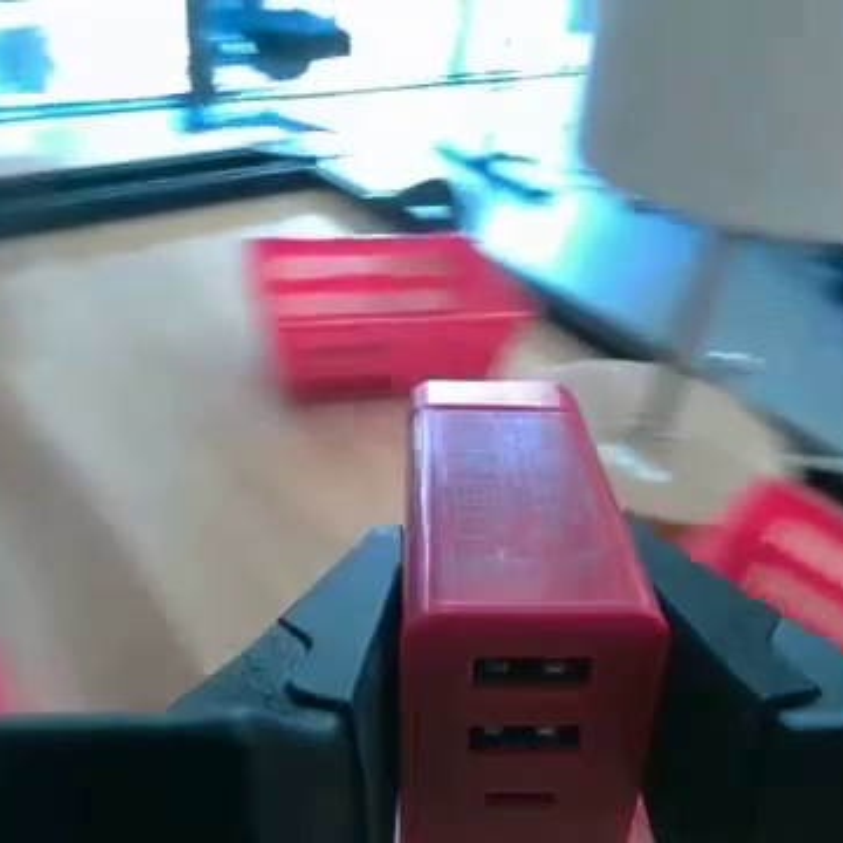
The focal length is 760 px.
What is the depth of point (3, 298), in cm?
49.2
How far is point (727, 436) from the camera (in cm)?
39.6
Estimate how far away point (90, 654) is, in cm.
29.0
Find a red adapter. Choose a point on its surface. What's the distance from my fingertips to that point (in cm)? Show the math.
Where the fingertips would meet: pixel (517, 552), depth ~ 10.9 cm
Red adapter: pixel (535, 631), depth ~ 7.4 cm
Forward = object depth - fingertip depth = 7.4 - 10.9 = -3.5 cm
Right of the fingertips ~ -0.2 cm
Down from the fingertips ~ 0.2 cm
Distance = sqrt(forward**2 + right**2 + down**2) = sqrt((-3.5)**2 + (-0.2)**2 + 0.2**2) = 3.5 cm
